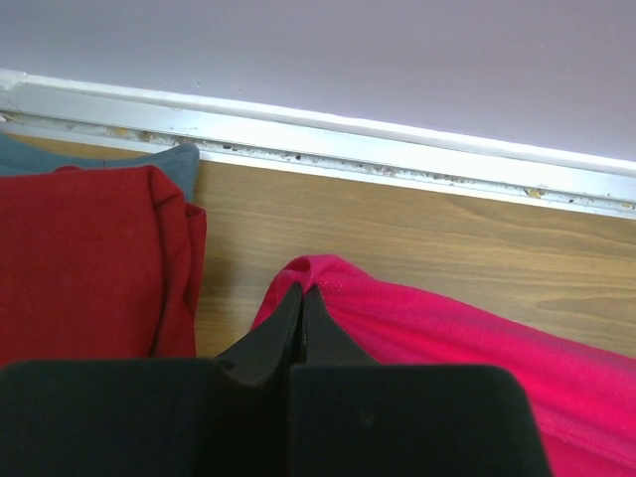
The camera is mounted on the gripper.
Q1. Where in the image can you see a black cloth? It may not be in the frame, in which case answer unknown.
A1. unknown

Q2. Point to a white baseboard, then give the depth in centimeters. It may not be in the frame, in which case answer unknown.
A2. x=397, y=149, 29.4 cm

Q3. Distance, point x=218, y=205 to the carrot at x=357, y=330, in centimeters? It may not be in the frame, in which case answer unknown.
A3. unknown

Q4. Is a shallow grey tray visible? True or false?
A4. false

